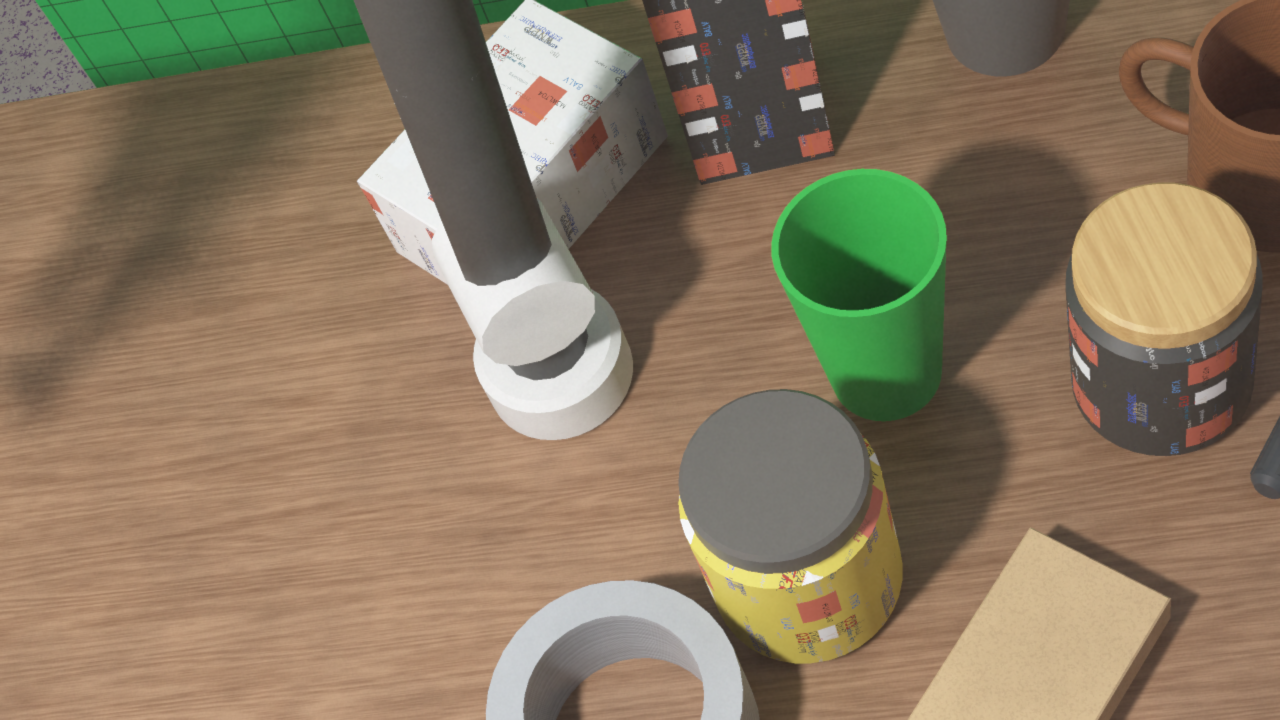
Q1. please estimate depth for pixel 1010,590
Tell me briefly.
A1. Close to 882 millimetres.

Q2. Range to the cup seen at 865,266? Tell me briefly.
A2. Around 943 millimetres.

Q3. Between the mug seen at 1237,91 and the jar seen at 791,525, which is at greater depth? Tell me briefly.
A3. The mug is more distant.

Q4. Is pixel 411,183 further back in the scene than pixel 1252,319?
A4. Yes.

